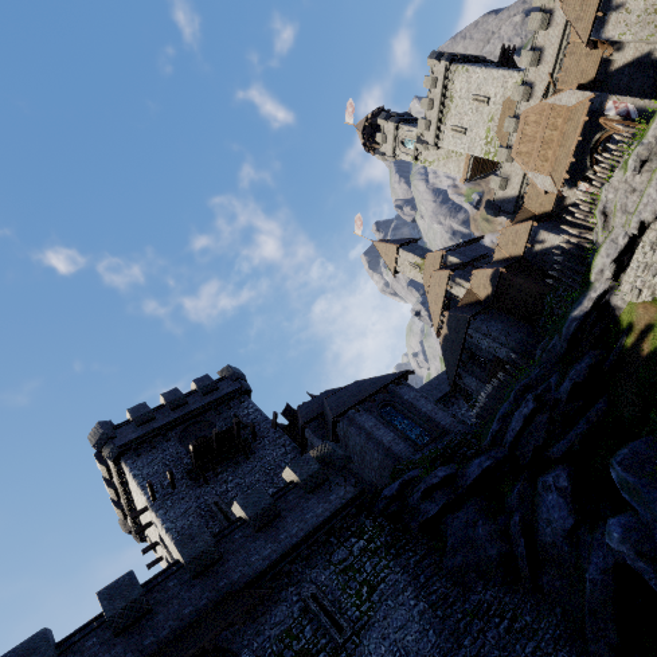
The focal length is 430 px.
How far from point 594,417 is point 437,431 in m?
8.95

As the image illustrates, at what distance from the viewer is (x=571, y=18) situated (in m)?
25.0

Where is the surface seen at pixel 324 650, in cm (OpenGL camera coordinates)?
(-6, -1228, -1693)

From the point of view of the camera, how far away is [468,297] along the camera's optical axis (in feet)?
115

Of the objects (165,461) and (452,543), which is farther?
(165,461)

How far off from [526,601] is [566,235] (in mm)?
18659

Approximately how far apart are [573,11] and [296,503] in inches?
1300

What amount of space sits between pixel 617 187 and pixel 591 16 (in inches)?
485

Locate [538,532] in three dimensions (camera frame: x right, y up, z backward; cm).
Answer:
(922, -889, -1837)

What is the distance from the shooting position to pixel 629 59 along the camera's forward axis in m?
25.1

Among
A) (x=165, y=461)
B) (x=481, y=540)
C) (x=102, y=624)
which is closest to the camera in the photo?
(x=102, y=624)

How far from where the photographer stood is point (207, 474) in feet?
98.4

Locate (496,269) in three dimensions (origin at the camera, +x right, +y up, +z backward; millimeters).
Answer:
(12618, 4451, -30946)

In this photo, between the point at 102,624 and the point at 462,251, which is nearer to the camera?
the point at 102,624

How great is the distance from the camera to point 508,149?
43.8 metres

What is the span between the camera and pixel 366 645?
17.1 metres

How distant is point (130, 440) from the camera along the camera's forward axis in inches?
1247

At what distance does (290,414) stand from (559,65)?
133 feet

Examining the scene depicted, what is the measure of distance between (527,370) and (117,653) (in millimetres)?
21405

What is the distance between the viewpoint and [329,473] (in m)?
23.0

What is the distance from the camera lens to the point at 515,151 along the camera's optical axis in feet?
98.0

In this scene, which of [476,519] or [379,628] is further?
[476,519]

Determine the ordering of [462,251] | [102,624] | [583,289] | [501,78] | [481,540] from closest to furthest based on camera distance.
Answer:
[102,624], [481,540], [583,289], [462,251], [501,78]
